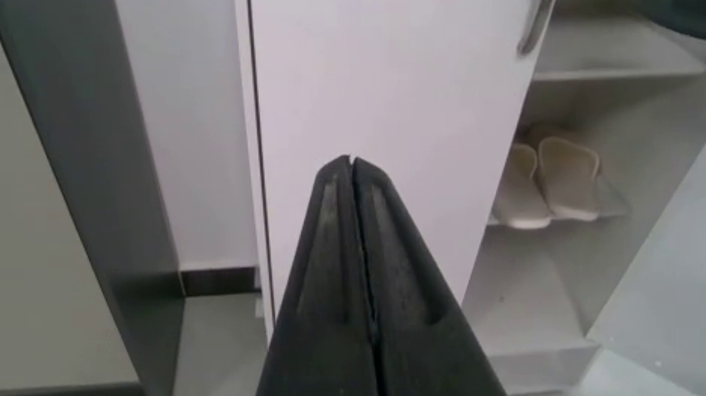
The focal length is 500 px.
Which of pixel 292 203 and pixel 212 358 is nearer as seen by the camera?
pixel 292 203

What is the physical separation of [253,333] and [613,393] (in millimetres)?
541

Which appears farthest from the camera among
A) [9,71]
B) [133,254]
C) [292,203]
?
[133,254]

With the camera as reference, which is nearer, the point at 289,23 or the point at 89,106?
the point at 289,23

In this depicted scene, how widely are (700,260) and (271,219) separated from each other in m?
0.444

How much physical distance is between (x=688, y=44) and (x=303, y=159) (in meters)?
0.397

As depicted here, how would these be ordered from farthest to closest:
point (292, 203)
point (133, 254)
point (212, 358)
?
point (212, 358) → point (133, 254) → point (292, 203)

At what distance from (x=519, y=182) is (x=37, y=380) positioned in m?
0.611

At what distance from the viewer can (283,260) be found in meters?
0.471

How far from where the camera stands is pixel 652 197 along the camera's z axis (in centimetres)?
55.1

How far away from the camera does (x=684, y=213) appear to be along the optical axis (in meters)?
0.524

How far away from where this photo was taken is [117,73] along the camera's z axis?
0.521m

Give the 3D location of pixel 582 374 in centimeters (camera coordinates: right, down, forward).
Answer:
(31.6, 24.3, 70.7)

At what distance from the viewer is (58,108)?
1.214 feet

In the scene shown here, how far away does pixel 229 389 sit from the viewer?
704 millimetres

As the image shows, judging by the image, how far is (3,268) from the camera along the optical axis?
0.428 metres

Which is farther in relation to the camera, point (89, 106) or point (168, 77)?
point (168, 77)

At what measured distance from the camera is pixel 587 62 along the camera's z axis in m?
0.483

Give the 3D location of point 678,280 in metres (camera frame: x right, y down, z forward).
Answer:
(0.350, 0.089, 0.560)

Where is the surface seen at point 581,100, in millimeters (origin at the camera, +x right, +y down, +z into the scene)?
(299, -129, 674)

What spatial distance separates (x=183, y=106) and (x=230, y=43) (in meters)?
0.105

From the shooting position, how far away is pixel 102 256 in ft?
1.481

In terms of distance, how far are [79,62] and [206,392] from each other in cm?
49.3
